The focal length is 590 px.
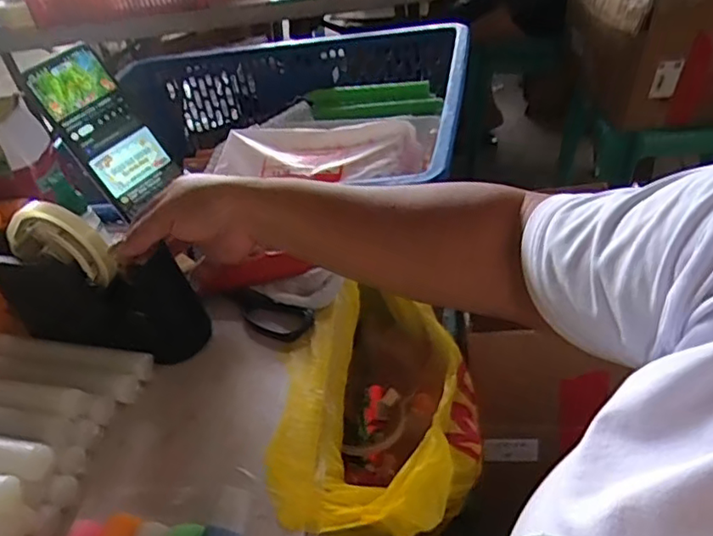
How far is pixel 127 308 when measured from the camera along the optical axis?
0.514 meters

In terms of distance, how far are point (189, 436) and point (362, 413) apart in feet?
0.683

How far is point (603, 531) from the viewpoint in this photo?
227 millimetres

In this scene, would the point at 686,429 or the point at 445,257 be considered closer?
the point at 686,429

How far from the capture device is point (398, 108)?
3.001ft

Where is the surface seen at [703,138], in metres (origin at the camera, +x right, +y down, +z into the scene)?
(0.771, -0.287, 1.321)

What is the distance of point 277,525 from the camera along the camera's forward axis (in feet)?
1.263

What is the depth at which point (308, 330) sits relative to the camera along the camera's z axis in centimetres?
50.4

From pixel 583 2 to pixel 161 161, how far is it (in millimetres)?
1060

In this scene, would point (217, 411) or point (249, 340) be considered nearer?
point (217, 411)

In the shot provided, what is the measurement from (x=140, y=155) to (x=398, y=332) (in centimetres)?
32.3

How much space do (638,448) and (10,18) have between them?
1.678 m

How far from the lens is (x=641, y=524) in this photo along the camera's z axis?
217mm

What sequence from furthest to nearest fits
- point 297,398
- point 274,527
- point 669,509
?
1. point 297,398
2. point 274,527
3. point 669,509

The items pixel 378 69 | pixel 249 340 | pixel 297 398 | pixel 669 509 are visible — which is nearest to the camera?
pixel 669 509

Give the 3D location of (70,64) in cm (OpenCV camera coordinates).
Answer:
(-25.5, -18.2, 52.7)

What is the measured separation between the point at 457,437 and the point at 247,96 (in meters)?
0.718

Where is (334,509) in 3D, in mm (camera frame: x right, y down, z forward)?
(-15, 163, 404)

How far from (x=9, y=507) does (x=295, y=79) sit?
0.790 metres

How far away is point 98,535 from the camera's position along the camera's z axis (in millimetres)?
379

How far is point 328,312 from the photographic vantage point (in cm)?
51.9

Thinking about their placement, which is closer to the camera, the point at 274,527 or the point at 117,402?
the point at 274,527

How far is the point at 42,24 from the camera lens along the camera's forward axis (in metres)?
1.426
